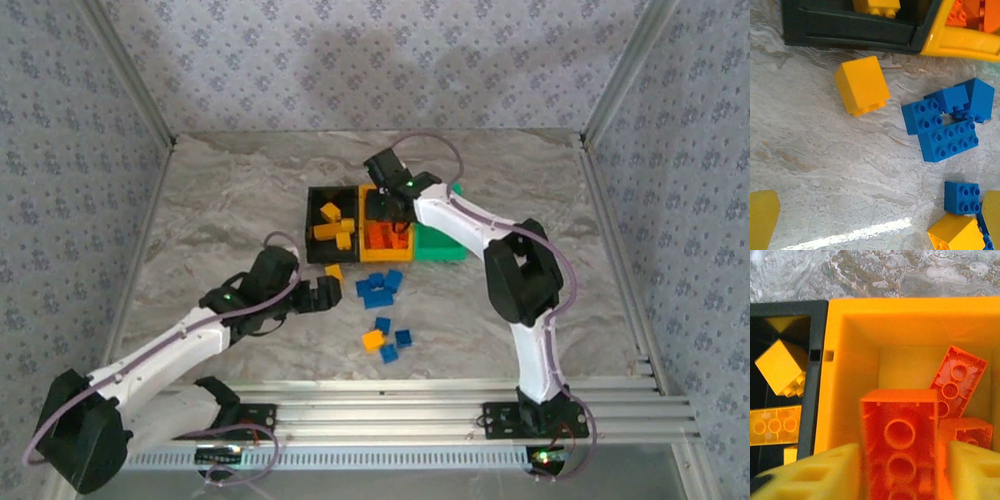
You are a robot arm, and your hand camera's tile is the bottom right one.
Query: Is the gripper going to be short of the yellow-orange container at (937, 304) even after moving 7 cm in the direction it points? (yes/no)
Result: No.
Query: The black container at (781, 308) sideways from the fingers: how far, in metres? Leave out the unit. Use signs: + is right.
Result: -0.077
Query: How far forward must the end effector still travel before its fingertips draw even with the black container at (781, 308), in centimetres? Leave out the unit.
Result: 6.4
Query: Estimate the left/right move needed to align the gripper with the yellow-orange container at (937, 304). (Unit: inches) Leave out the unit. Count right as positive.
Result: +0.7
